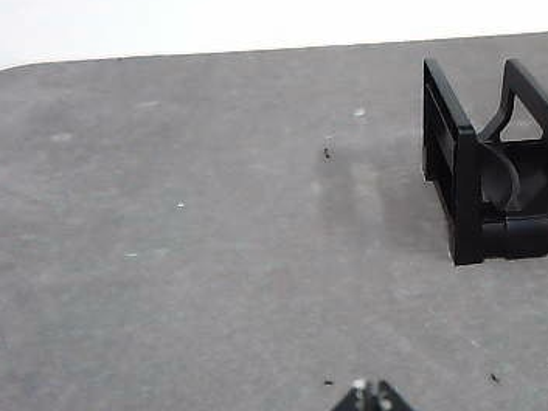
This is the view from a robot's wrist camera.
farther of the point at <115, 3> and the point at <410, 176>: point at <115, 3>
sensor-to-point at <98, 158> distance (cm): 56
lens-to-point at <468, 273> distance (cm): 37
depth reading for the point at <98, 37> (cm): 78
